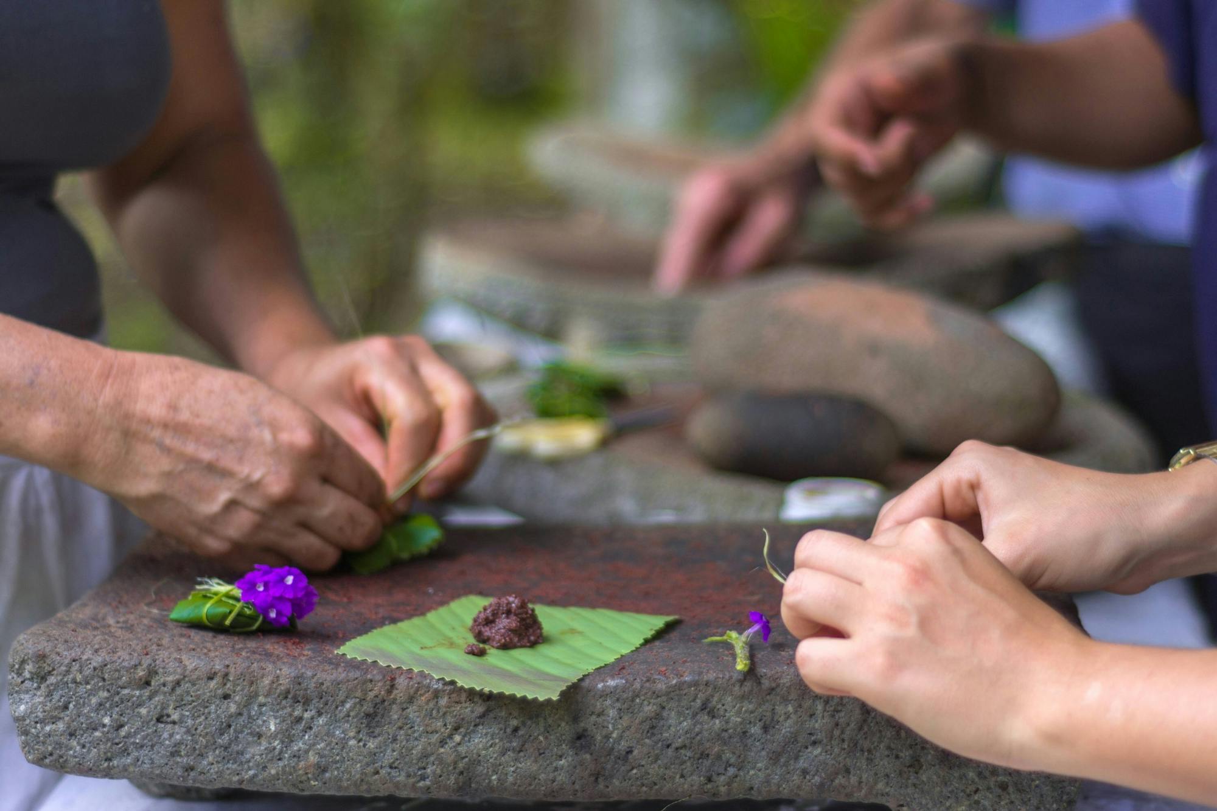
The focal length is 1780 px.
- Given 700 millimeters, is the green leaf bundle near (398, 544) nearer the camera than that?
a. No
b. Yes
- a
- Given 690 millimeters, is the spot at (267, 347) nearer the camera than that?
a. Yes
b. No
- b
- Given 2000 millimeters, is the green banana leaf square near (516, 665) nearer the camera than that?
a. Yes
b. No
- a
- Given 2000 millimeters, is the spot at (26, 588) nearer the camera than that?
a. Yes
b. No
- a
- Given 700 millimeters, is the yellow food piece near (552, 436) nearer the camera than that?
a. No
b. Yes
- a
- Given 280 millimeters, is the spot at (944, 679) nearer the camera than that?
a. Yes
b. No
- b
